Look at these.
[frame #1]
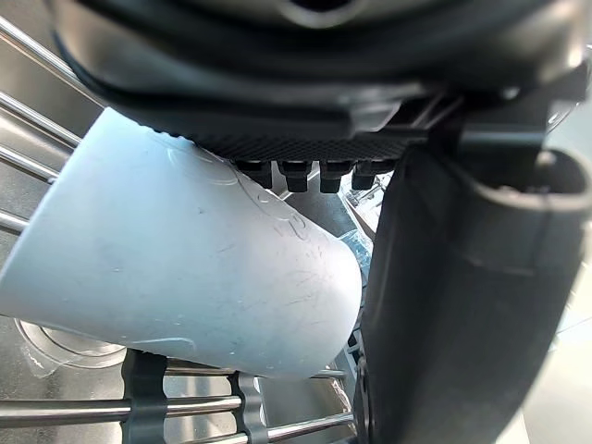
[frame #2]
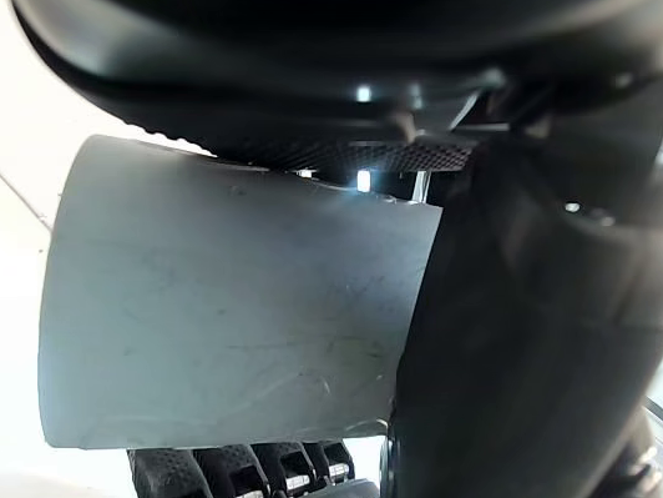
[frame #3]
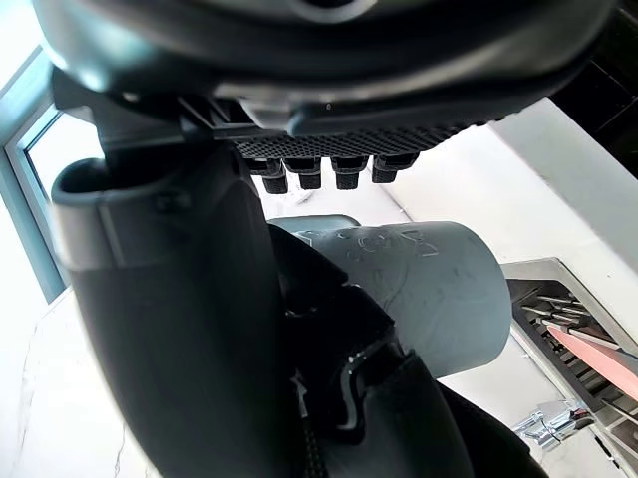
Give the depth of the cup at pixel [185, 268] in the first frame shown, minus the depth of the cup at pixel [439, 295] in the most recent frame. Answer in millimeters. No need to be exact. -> -25mm
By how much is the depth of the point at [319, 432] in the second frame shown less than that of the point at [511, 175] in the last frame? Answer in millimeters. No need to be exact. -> 146mm
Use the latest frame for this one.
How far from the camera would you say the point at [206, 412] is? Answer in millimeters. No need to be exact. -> 55mm
